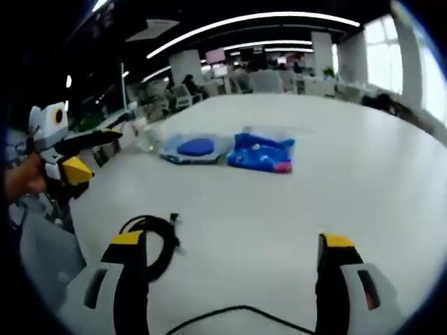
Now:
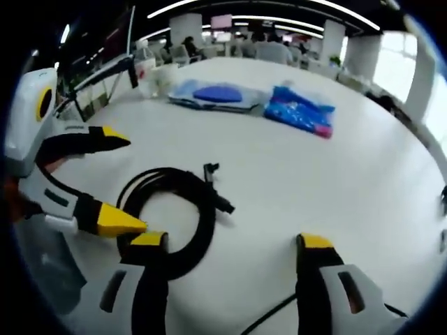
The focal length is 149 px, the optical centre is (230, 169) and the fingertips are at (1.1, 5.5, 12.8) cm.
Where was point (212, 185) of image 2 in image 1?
[173, 228]
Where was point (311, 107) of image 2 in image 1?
[273, 145]
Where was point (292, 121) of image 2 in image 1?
[253, 164]
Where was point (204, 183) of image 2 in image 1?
[169, 225]
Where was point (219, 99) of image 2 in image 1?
[195, 153]
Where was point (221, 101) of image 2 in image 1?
[196, 155]
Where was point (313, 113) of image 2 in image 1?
[274, 151]
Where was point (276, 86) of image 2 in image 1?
[237, 135]
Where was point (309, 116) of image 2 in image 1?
[269, 156]
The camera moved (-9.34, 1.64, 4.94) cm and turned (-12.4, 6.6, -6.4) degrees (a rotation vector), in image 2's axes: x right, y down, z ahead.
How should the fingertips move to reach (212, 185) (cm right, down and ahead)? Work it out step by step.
In image 1: (173, 228)
Lens distortion: too large to triangulate
Depth ≈ 14.1 cm
Right of the camera = (x − centre x) × depth / focal length = (212 − 230) × 14.1 / 149 = -1.7 cm
Down from the camera = (y − centre y) × depth / focal length = (185 − 169) × 14.1 / 149 = 1.5 cm
Offset = (right, down, depth) − fingertips = (-1.7, 1.5, 14.1) − (1.1, 5.5, 12.8) = (-2.8, -4.0, 1.3) cm
Between the fingers? no
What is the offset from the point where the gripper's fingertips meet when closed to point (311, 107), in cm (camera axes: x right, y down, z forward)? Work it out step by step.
In image 1: (273, 145)
Lens distortion: too large to triangulate
Depth ≈ 23.8 cm
Right of the camera ≈ 15.6 cm
Down from the camera ≈ -12.0 cm
Offset = (right, down, depth) − fingertips = (15.6, -12.0, 23.8) − (1.1, 5.5, 12.8) = (14.5, -17.5, 11.0) cm
Between the fingers? no
